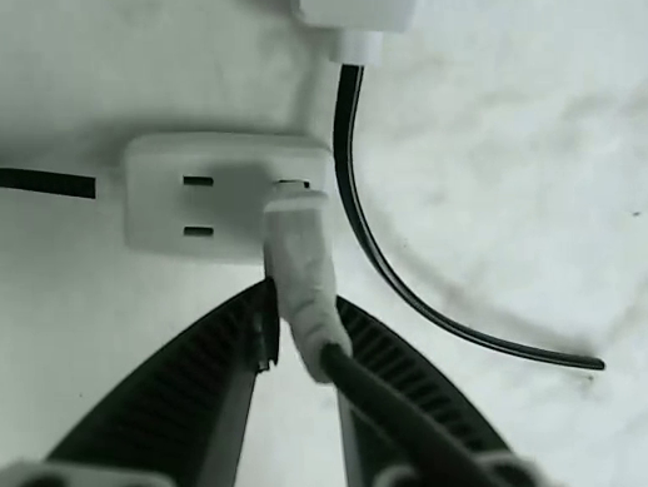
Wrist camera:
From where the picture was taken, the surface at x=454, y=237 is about 14.6 cm away.
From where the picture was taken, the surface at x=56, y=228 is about 14.1 cm away.
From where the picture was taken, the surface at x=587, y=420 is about 17.1 cm away.
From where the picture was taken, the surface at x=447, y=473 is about 7.3 cm away.
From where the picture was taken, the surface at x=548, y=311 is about 15.5 cm away.
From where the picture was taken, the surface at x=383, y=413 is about 8.5 cm away.
